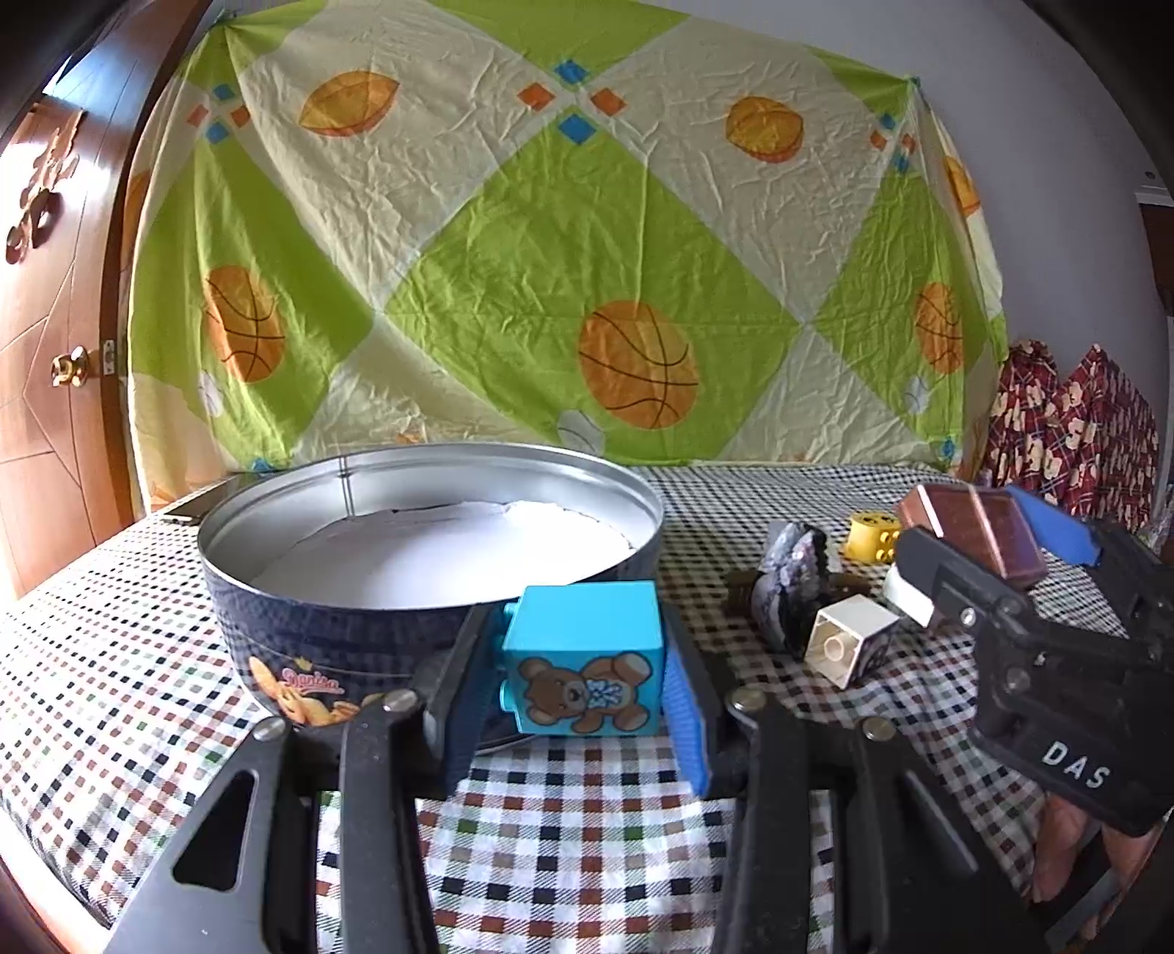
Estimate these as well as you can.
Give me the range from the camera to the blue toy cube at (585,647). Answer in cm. 9.9 centimeters.
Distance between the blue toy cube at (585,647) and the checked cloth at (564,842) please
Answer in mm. 78 millimeters.
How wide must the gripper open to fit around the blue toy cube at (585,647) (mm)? 37 millimeters.
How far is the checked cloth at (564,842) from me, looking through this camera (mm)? 114 millimeters.
